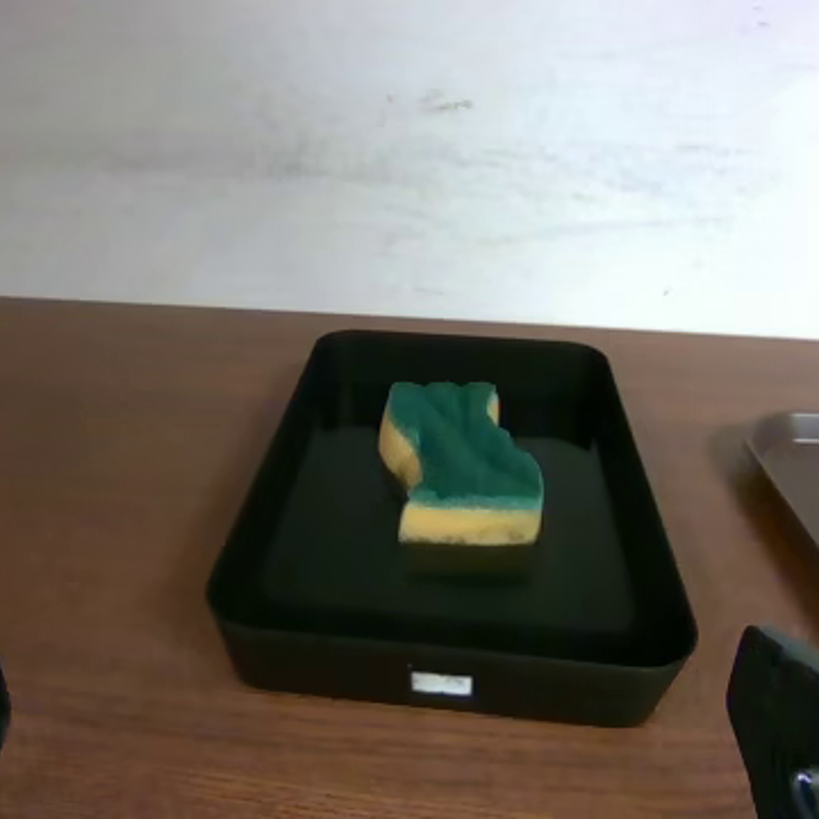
Is the tray @ (x=490, y=656) less than 7.8 cm from the gripper's fingertips?
No
Is the sponge @ (x=458, y=465) less than 40 cm from the gripper's fingertips?
Yes
